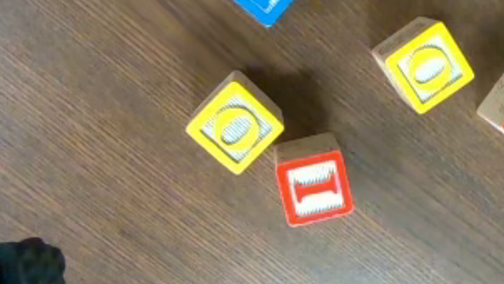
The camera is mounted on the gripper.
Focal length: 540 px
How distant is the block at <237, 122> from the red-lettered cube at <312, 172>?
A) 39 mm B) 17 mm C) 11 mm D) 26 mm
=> A
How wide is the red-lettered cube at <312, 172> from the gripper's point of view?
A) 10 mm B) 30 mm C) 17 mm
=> B
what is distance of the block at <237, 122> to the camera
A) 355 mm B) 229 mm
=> B
